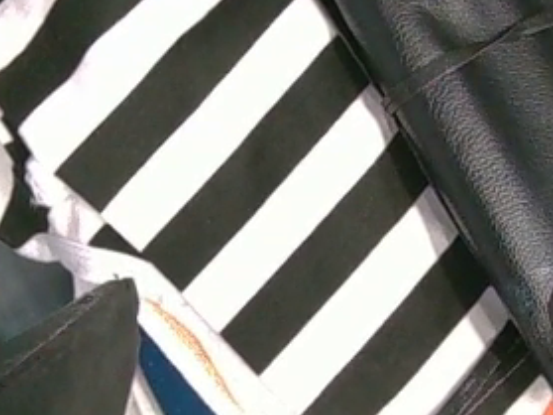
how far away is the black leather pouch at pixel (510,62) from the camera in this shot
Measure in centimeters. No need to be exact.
26
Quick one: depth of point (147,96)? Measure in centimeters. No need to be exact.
26
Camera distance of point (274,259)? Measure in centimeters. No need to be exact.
26
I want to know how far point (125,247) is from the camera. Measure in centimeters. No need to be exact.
27
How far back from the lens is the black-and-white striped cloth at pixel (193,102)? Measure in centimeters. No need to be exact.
26
